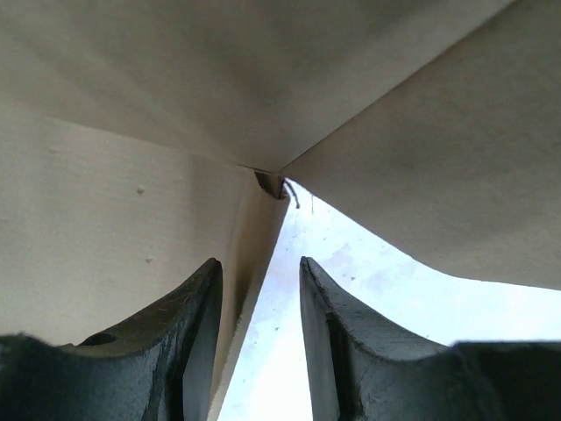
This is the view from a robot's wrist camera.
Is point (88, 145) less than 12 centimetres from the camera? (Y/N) N
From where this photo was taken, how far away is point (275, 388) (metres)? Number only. 0.23
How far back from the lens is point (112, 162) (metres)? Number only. 0.17
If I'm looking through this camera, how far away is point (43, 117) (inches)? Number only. 6
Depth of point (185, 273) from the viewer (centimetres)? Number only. 19
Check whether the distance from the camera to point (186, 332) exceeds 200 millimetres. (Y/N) N
